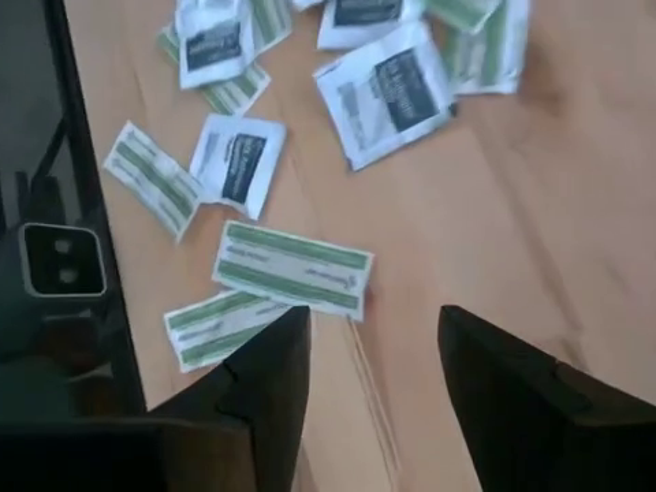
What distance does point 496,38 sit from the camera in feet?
0.602

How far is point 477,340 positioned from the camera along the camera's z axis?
0.269 feet

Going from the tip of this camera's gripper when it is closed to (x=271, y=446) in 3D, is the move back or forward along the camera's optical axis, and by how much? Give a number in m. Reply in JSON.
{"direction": "back", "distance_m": 0.042}

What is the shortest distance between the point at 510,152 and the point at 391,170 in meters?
0.051

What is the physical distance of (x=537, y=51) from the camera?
178mm

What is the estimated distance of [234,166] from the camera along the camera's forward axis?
9.33 inches

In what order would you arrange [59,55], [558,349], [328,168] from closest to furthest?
[558,349]
[328,168]
[59,55]

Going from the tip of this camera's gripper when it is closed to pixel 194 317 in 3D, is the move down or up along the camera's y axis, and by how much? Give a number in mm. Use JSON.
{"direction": "down", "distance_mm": 21}

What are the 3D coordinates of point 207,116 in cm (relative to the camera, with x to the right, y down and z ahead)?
(-6.9, -7.4, 25.2)

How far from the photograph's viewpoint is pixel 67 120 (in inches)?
12.18

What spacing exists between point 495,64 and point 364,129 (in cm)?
6.2

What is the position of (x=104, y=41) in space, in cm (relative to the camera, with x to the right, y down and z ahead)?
(-15.2, -13.9, 29.9)

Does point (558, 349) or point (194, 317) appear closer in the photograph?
point (558, 349)

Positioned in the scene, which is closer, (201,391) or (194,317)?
(201,391)

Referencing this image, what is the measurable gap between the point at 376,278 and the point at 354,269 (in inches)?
0.43

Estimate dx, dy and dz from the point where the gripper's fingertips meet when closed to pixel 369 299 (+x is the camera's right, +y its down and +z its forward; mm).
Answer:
(6, 6, 89)

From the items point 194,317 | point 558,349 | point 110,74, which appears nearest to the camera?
point 558,349

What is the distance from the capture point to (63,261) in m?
0.245

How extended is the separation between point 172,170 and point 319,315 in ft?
0.413

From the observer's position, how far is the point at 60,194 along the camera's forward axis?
0.906ft

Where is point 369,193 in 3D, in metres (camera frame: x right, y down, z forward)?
(0.019, -0.024, 0.204)

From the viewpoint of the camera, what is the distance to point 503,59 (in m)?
0.182

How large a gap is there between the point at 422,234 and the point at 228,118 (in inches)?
5.02

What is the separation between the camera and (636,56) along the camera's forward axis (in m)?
0.162

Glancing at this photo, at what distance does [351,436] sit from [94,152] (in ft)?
0.789

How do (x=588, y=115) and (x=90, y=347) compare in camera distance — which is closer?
(x=588, y=115)

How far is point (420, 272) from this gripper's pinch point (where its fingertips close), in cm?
8.6
